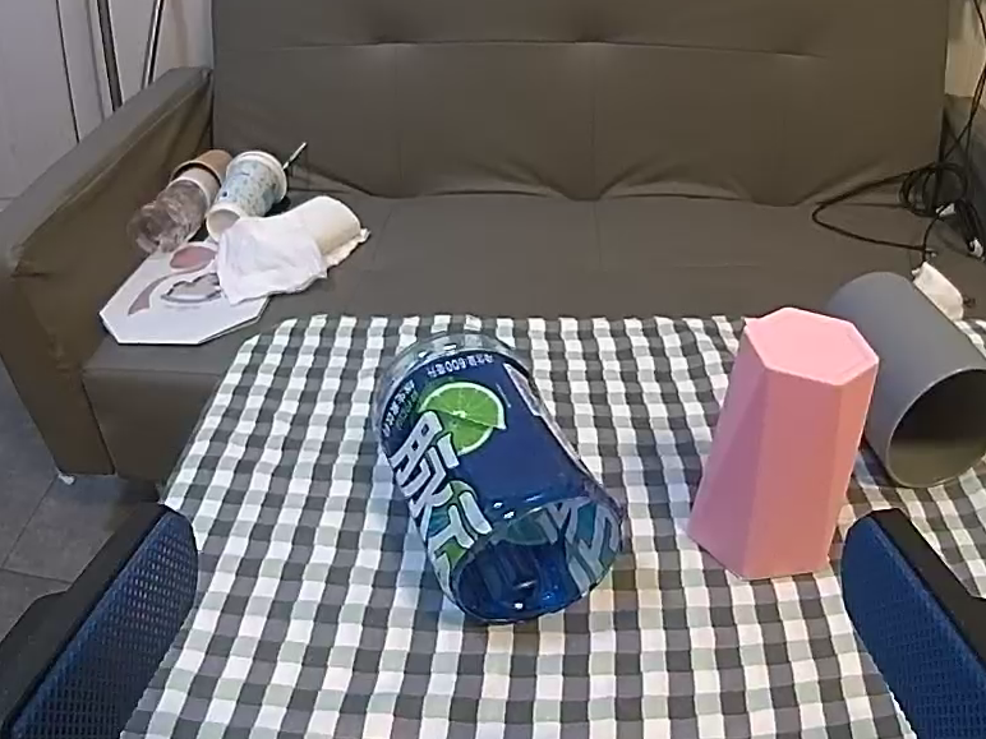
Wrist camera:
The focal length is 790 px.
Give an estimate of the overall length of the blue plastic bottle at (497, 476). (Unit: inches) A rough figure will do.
5in end to end.
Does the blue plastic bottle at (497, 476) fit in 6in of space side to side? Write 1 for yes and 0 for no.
1
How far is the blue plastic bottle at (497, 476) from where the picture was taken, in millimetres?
The camera is 258mm from the blue plastic bottle at (497, 476).
